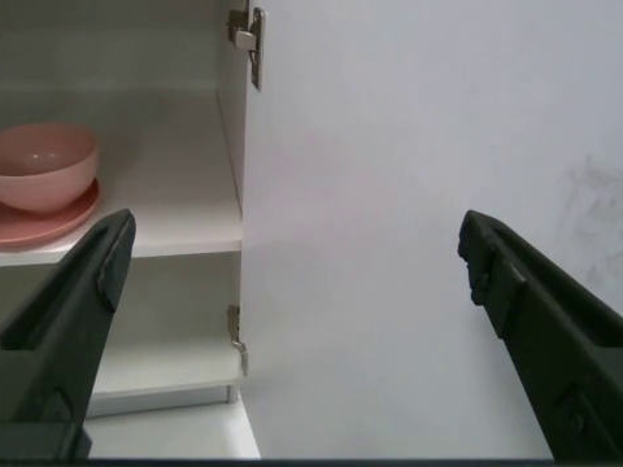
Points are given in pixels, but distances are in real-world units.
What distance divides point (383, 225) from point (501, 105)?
0.087 m

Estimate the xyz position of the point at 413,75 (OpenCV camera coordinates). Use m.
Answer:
(0.040, -0.063, 0.173)

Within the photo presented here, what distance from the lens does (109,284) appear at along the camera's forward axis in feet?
0.322

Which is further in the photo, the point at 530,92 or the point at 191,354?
the point at 191,354

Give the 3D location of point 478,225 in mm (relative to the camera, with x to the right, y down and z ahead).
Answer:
(43, -2, 116)

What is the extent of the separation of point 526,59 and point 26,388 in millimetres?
148

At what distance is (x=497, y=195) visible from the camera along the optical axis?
0.149 metres

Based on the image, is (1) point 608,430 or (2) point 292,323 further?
(2) point 292,323

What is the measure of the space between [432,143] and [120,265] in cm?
12.5

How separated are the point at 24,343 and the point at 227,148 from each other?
1.871 feet

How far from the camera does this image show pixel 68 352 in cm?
7.7

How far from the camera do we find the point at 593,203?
121 mm

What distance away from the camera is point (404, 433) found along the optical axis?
23.5 centimetres

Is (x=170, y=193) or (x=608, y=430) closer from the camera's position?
(x=608, y=430)

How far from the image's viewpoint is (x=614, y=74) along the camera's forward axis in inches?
4.32

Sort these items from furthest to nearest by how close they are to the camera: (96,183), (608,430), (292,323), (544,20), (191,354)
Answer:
1. (191,354)
2. (96,183)
3. (292,323)
4. (544,20)
5. (608,430)

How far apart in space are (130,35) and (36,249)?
488 mm

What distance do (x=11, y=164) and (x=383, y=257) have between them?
1.629 ft

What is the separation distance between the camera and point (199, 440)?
2.266 ft

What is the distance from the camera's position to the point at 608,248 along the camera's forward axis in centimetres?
12.0

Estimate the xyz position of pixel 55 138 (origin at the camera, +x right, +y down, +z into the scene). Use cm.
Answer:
(-33.0, -12.3, 50.9)

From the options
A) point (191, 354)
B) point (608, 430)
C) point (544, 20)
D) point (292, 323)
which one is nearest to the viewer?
point (608, 430)

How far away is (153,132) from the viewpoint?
63.9 centimetres
